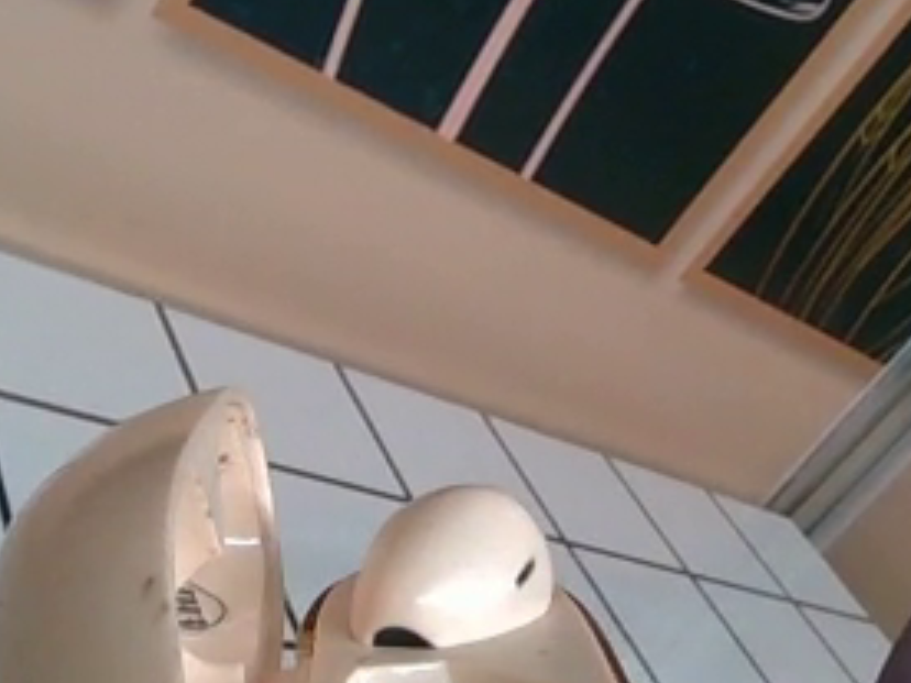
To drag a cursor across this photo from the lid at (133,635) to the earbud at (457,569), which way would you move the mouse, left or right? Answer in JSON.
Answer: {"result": "right"}
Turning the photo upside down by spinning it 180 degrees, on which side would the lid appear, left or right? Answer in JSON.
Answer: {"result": "right"}
